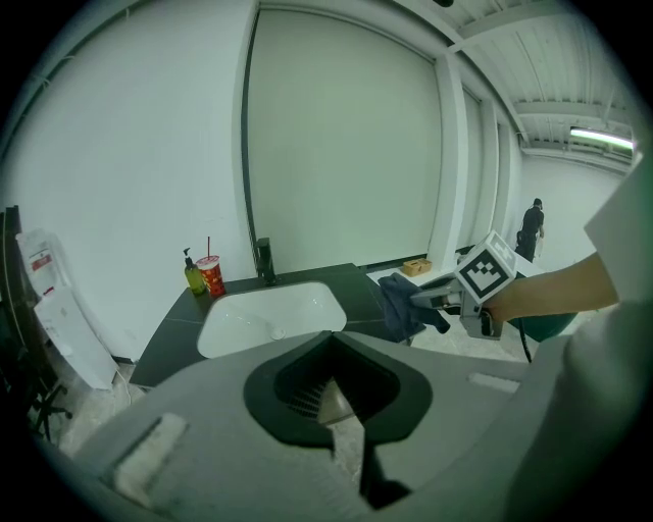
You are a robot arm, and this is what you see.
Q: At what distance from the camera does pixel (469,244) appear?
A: Its depth is about 160.7 cm.
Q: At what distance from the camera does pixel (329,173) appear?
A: Its depth is about 84.0 cm.
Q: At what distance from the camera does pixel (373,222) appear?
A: Its depth is about 105.8 cm.
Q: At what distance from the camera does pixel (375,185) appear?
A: Its depth is about 95.0 cm.
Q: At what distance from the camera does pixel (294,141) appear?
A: Its depth is about 71.2 cm.
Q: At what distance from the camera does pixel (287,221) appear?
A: Its depth is about 87.8 cm.
